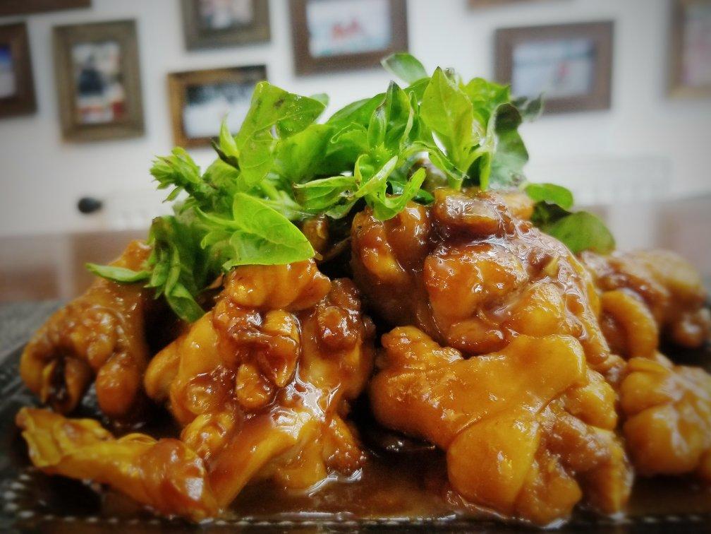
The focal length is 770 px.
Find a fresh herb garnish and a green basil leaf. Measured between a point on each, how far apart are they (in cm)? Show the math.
Fresh herb garnish: at (334, 174), depth ≈ 20.1 cm
Green basil leaf: at (263, 124), depth ≈ 18.4 cm
Gap in the image plane ≈ 1.9 cm
Depth gap = 20.1 − 18.4 = 1.7 cm
Total distance = √(gap in the image plane² + depth gap²) = √(1.9² + 1.7²) = 2.5 cm
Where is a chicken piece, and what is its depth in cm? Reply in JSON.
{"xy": [475, 277], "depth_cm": 17.3}
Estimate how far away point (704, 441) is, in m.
0.165
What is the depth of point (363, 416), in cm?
19.4
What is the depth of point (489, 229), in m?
0.180
